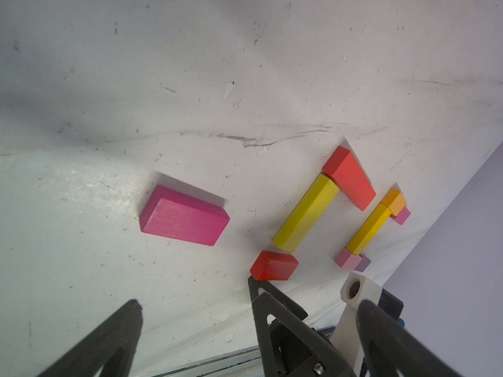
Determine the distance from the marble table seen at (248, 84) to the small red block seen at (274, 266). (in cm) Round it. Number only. 18
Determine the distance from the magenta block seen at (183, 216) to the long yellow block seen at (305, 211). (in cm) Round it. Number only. 13
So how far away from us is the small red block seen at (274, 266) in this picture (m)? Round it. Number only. 0.25
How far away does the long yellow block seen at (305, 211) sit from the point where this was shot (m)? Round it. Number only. 0.23
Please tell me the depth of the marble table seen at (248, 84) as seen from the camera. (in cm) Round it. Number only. 15
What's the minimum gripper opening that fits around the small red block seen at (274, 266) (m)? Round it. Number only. 0.03
